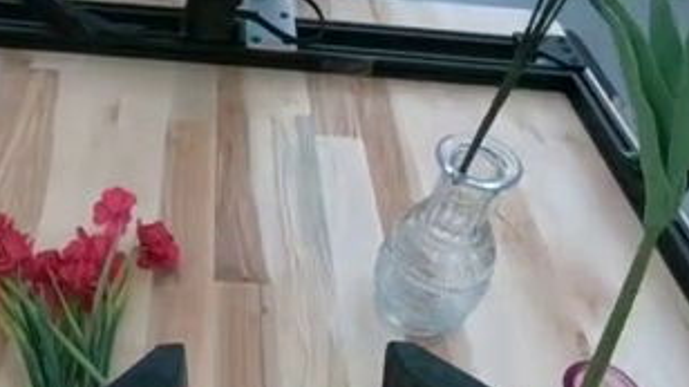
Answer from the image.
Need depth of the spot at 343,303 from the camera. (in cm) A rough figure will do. 52
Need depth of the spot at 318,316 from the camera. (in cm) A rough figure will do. 51
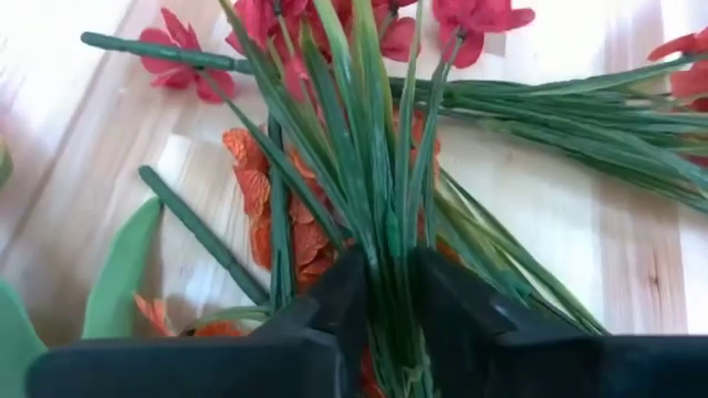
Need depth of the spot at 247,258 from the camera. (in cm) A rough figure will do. 12
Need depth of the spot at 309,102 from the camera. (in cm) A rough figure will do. 11
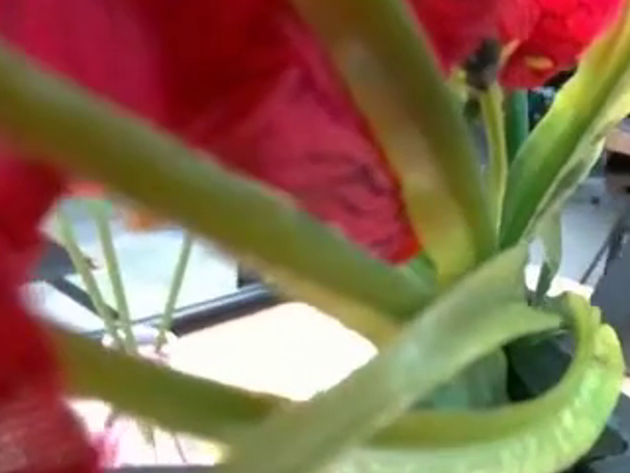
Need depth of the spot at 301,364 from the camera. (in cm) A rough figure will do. 55
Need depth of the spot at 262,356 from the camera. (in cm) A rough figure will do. 56
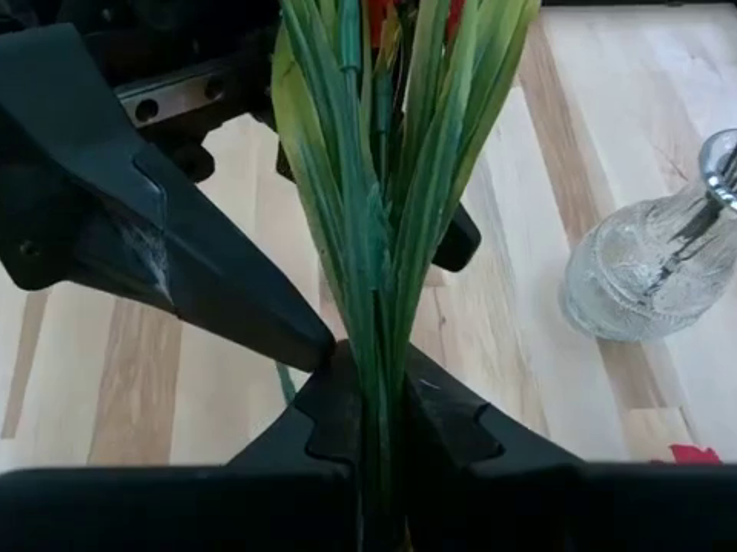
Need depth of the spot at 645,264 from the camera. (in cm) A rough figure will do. 27
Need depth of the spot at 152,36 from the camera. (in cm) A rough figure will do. 12
